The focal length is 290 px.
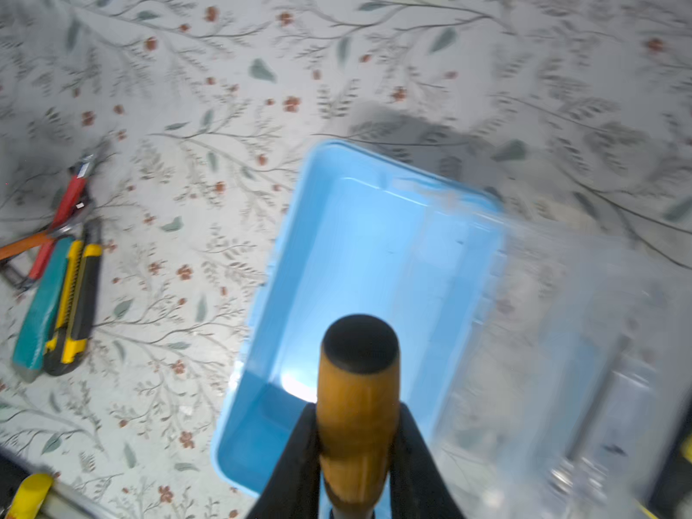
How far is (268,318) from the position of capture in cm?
24.7

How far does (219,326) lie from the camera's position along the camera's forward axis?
1.036 ft

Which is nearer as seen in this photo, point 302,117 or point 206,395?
point 302,117

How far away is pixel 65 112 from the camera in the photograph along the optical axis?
0.339 meters

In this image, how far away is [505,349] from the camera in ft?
0.875

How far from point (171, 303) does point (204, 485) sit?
0.186 metres

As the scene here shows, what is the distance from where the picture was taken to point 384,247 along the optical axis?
281mm

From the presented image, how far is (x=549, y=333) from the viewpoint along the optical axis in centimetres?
26.0

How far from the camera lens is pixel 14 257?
1.176 feet

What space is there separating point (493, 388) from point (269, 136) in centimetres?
31.9

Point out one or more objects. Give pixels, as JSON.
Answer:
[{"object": "orange-handled screwdriver", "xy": [359, 395]}]

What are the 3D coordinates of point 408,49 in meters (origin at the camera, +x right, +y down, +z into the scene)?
(0.060, -0.190, 0.274)

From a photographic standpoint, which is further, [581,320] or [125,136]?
[125,136]

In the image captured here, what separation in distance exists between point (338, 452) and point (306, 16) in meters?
0.350

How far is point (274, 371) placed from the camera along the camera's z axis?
30.3 centimetres

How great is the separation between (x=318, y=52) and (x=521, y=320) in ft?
1.027

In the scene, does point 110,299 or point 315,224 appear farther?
point 110,299

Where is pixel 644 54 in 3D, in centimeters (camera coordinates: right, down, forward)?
(26.2, -16.8, 24.0)
